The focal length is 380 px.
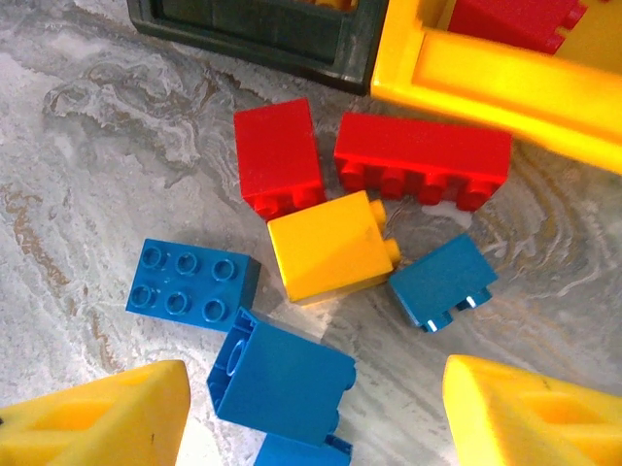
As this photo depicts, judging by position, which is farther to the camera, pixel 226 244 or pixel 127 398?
pixel 226 244

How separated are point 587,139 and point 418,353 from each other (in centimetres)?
10.0

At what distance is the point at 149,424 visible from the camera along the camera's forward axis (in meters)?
0.073

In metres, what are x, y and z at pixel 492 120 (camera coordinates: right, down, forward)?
(0.067, -0.042, 0.140)

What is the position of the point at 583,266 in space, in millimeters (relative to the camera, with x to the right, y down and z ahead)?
(110, 13, 153)

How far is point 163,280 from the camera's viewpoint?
0.155 meters

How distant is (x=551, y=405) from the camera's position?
0.071m

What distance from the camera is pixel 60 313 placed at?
0.180 metres

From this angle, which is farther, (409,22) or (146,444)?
(409,22)

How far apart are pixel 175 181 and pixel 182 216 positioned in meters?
0.019

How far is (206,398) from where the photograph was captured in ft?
0.528

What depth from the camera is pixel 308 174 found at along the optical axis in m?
0.146

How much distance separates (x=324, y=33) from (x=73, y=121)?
149 millimetres

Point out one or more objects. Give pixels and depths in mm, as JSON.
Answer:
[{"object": "blue block", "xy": [282, 379], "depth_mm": 120}, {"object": "yellow brick", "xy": [330, 248], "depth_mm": 137}]

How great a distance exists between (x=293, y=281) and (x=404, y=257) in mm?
55

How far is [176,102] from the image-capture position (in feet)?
0.659

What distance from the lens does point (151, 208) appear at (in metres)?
0.187

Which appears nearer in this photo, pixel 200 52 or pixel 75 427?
pixel 75 427
